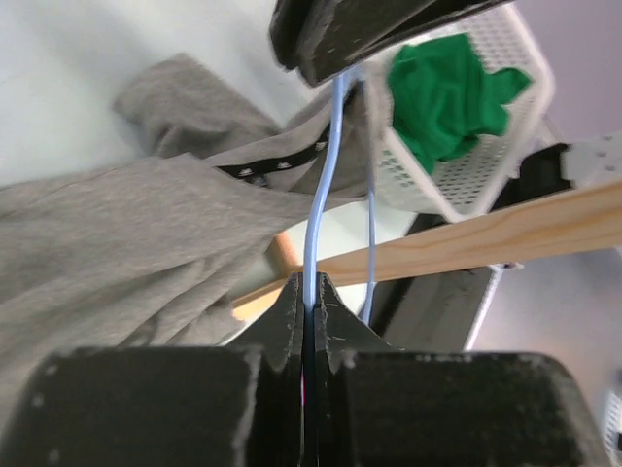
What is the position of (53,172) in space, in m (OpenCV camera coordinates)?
(-0.209, -0.051, 0.301)

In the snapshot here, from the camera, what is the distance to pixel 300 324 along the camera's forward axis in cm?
9.3

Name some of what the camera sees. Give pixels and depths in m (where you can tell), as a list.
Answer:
- black tape (282, 165): 0.289 m
- blue hanger (316, 233)

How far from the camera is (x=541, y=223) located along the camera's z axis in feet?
0.53

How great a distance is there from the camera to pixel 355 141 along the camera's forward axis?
230mm

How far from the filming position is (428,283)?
479mm

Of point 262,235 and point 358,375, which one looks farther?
point 262,235

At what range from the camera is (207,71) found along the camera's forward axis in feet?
1.24

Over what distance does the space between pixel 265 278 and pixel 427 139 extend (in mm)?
234

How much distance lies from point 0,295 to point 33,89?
0.17 meters

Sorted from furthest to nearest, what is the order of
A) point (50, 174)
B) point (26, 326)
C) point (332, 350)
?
1. point (50, 174)
2. point (26, 326)
3. point (332, 350)

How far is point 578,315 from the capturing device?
2.125 feet

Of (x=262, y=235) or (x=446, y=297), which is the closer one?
(x=262, y=235)

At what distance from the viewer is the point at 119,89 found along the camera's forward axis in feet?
1.11

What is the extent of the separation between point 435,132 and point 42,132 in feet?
1.22

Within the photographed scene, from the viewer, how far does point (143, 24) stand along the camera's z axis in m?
0.36

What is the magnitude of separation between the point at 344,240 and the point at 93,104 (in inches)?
10.96

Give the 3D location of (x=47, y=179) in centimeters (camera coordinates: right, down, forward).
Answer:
(-21.1, -4.5, 29.6)
